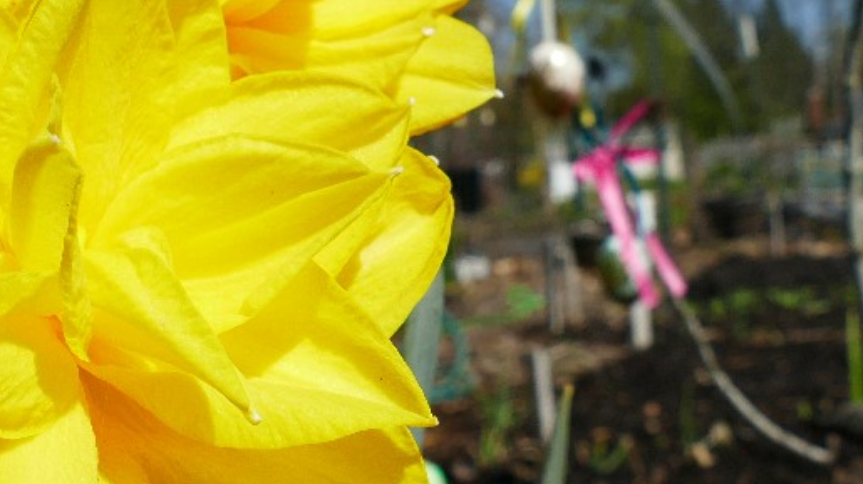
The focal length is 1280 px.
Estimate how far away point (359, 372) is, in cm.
16.2
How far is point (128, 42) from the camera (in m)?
0.163
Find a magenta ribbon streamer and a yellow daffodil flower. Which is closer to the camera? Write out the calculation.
Magenta ribbon streamer: at (620, 210), depth ≈ 64.9 cm
Yellow daffodil flower: at (66, 314), depth ≈ 15.6 cm
Depths: 15.6 < 64.9
Closer to the camera: yellow daffodil flower
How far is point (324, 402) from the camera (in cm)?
16.0
